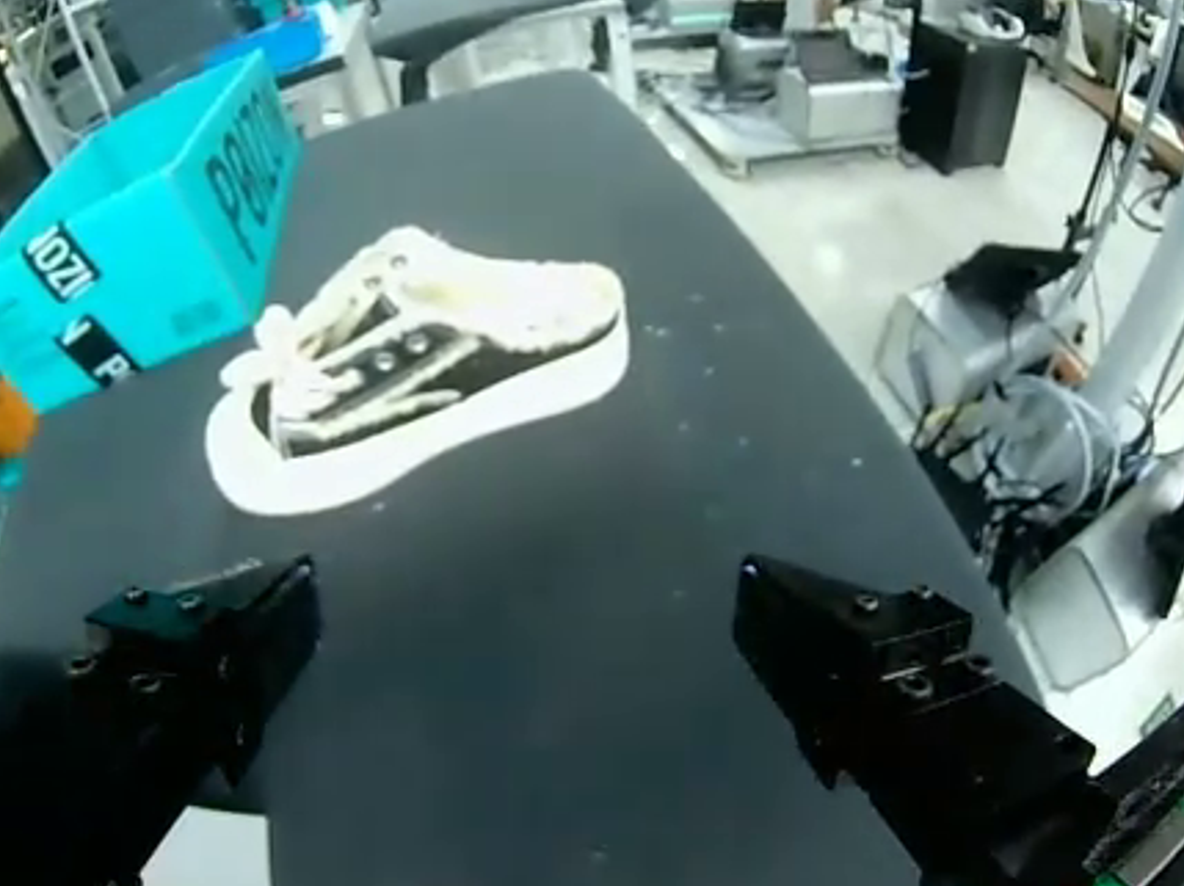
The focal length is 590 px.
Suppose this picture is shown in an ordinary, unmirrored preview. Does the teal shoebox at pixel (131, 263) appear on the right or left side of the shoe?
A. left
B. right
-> A. left
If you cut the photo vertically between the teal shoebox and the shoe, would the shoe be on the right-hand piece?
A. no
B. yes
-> B. yes
